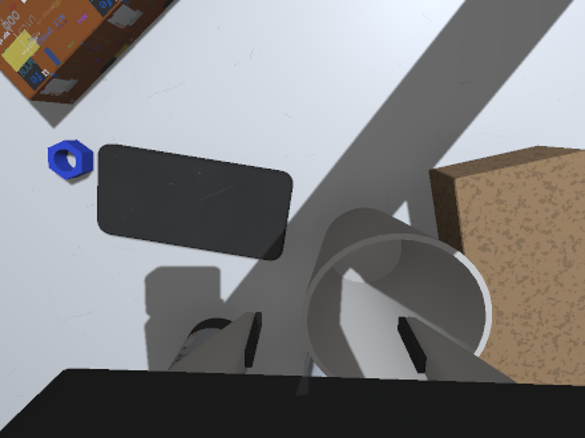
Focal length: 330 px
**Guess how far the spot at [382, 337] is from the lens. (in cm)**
20.9 cm

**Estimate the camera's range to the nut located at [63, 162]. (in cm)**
25.1 cm

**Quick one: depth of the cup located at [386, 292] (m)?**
0.246 m

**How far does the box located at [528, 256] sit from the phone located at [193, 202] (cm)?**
23.3 cm

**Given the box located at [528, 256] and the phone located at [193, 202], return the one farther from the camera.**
the phone

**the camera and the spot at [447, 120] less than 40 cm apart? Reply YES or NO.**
YES

